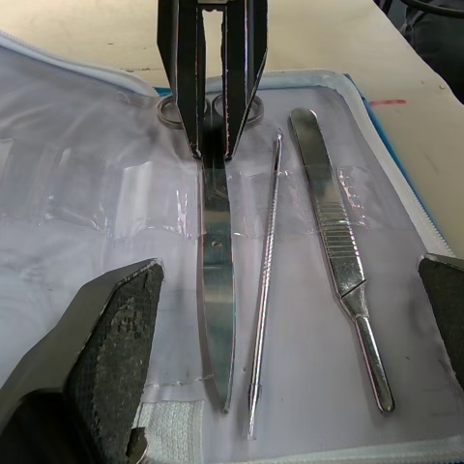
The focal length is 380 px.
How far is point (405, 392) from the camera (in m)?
0.083
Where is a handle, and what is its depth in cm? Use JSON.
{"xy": [381, 386], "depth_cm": 8.4}
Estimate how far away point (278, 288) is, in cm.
10.1
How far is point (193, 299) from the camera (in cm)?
9.9
